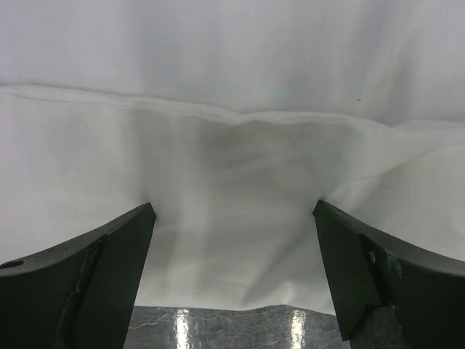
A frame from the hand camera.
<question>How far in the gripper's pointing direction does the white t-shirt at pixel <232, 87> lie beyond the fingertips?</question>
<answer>0.038 meters</answer>
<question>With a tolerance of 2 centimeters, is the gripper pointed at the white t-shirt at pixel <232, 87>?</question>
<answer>No</answer>
